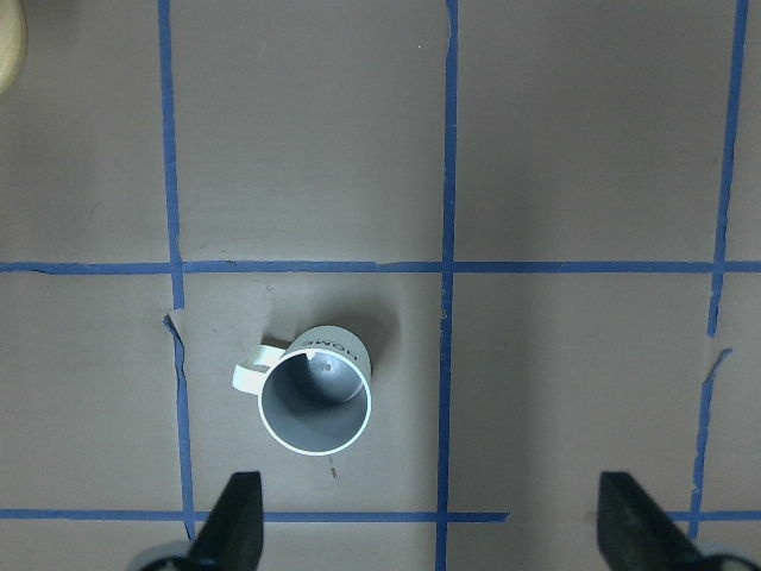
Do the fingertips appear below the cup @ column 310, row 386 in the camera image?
Yes.
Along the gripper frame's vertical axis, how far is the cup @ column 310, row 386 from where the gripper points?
It's 7.0 centimetres down.
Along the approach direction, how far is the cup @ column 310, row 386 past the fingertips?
About 34.2 centimetres along the axis.
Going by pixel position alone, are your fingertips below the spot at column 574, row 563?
No.
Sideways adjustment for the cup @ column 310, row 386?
Probably 8.0 centimetres left.
